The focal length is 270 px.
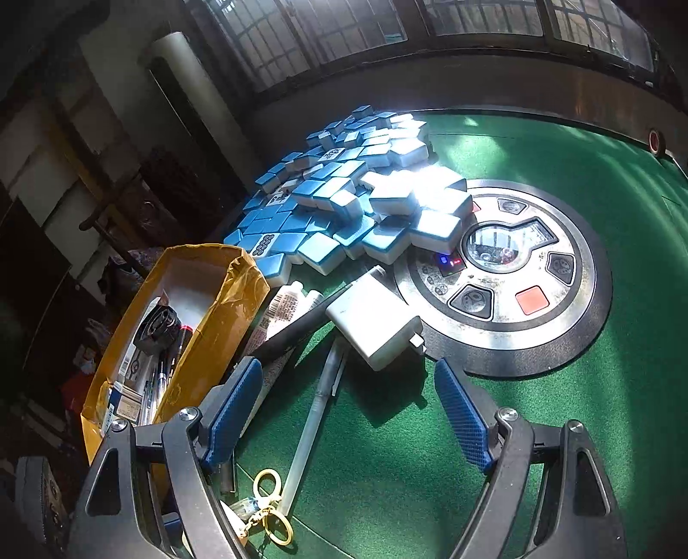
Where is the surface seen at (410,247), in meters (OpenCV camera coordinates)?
(0.062, -0.042, 0.243)

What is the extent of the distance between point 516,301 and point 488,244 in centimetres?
6.5

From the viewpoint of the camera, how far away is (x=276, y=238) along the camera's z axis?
0.30m

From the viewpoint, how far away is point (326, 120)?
1.31 metres

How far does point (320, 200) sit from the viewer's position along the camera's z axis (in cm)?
28.8

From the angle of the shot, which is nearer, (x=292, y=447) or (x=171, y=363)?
(x=292, y=447)

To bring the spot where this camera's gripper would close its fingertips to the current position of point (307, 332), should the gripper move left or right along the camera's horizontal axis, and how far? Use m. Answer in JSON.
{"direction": "left", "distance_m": 0.031}

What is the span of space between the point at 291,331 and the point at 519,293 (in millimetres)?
181

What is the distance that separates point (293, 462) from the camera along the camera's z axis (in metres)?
0.15

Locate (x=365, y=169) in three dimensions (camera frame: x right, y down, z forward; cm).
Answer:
(2.6, -15.4, 31.1)

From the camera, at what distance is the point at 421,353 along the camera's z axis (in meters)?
0.17

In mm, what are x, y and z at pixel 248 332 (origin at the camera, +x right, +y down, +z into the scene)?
(-96, 41, 248)

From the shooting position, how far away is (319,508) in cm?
13.1

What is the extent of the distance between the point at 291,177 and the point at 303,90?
1292 millimetres

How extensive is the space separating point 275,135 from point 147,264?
1.18 m

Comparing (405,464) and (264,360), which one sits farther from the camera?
(264,360)

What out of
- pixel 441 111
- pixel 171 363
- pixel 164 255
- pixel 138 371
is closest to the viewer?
pixel 171 363

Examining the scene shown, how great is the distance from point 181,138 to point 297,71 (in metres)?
0.85

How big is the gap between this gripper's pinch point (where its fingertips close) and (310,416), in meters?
0.07

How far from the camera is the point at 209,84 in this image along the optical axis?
45.82 inches

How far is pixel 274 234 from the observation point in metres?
0.31

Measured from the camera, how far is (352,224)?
0.26 metres

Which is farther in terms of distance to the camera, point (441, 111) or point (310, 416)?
point (441, 111)

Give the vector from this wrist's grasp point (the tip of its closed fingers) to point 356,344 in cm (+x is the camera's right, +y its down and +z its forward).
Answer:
(0.6, -0.1, 4.3)

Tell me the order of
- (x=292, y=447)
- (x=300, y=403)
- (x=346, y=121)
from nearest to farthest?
(x=292, y=447), (x=300, y=403), (x=346, y=121)

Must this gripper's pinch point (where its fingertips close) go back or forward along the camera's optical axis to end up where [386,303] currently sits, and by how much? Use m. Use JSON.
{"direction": "forward", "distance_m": 0.052}

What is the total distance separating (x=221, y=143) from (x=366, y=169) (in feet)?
5.23
